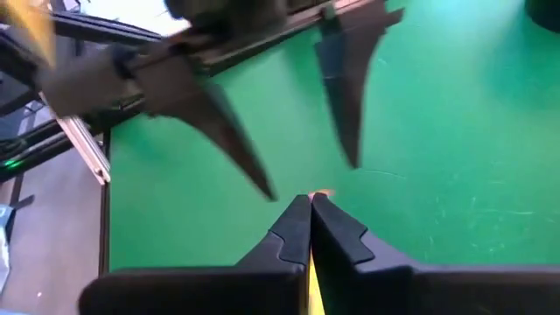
depth reading for the surface at (426, 17): 15.4 inches.
distance from the surface at (132, 192) to the surface at (152, 129): 4.2 inches.
the surface at (132, 192) camera range: 16.0 inches.
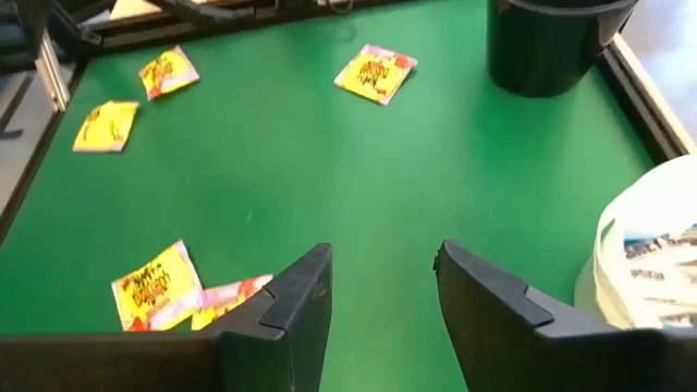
depth reading for the surface at (474, 206): 13.8 inches.
distance from the surface at (143, 222) to the surface at (199, 236): 3.0 inches.
the surface at (199, 236) camera range: 14.9 inches.
